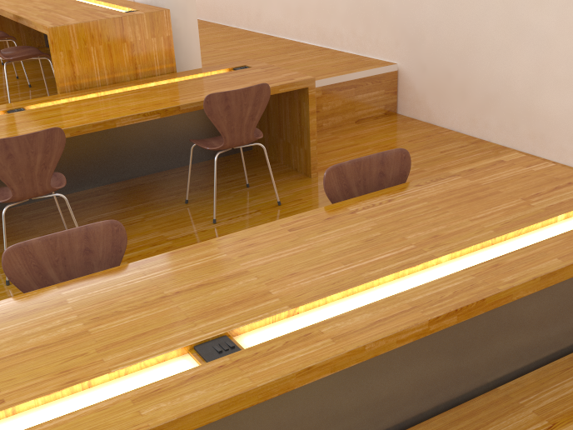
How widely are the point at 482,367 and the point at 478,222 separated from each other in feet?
1.68

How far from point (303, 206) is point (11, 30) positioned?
433cm

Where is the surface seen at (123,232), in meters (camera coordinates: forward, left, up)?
(2.30, 0.51, -0.05)

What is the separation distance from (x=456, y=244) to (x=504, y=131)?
2878 mm

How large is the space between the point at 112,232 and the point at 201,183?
226 centimetres

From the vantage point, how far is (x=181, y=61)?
5.14m

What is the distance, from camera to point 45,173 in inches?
133

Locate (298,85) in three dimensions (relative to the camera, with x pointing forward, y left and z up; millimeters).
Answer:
(4276, -66, 737)

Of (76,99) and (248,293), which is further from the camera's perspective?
(76,99)

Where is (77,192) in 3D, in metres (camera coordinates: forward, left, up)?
(4.51, 1.30, 0.14)

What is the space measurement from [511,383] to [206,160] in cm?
319

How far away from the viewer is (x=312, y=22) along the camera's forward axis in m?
6.43

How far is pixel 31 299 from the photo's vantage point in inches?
79.3

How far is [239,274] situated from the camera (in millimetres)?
2100

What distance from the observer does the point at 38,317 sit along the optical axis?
192 cm

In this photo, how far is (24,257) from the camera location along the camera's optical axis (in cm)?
216

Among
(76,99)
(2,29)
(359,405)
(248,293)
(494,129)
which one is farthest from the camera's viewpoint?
(2,29)

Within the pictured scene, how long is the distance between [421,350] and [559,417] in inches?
16.5

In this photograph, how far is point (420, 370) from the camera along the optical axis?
1904 millimetres

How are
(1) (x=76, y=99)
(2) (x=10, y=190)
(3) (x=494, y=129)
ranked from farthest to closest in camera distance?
1. (3) (x=494, y=129)
2. (1) (x=76, y=99)
3. (2) (x=10, y=190)

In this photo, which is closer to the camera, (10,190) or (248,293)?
(248,293)

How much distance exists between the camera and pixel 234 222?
396cm

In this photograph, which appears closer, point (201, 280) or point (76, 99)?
point (201, 280)
